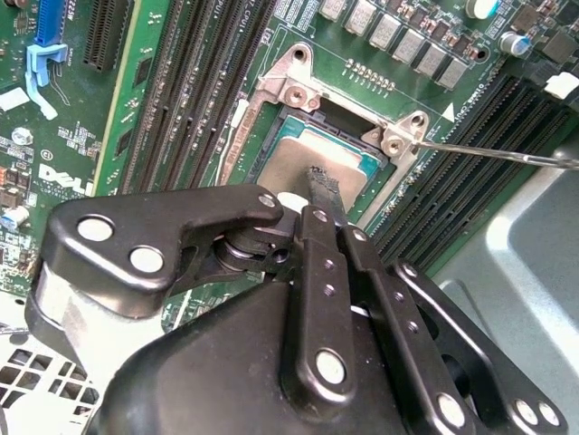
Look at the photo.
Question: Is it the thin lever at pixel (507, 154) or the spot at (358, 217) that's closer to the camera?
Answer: The thin lever at pixel (507, 154).

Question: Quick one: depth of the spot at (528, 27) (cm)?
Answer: 13cm or so.

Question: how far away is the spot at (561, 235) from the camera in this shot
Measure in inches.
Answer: About 6in.

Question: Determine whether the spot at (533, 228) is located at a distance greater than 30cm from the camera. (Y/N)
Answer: N

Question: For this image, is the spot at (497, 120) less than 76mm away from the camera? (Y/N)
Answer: N

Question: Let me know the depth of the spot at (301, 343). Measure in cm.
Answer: Looks like 6cm.

